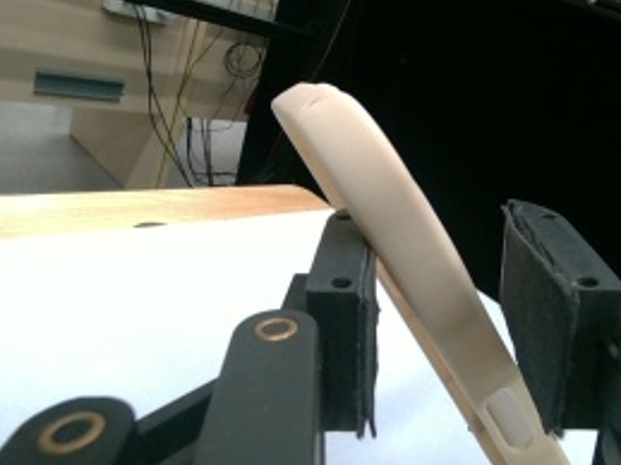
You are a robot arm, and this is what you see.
**From where this photo was taken, how far away is the spot at (46, 363) in inches?**
11.9

**What is the Euclidean distance between the spot at (353, 164) and the spot at (46, 363) in inches?**
10.6

**Distance of the spot at (353, 164) from the lens in inches?**
3.7

**Compute the depth of the spot at (487, 463) in camera coordinates. I need it in inches.**
12.8

**What distance separates the spot at (487, 463) from the spot at (605, 348) in inches?**
11.7

**The spot at (492, 80) — depth in inches?**
50.1

**In terms of depth, which comes first from the camera: the spot at (214, 216) or the spot at (538, 118)?**
spot at (214, 216)

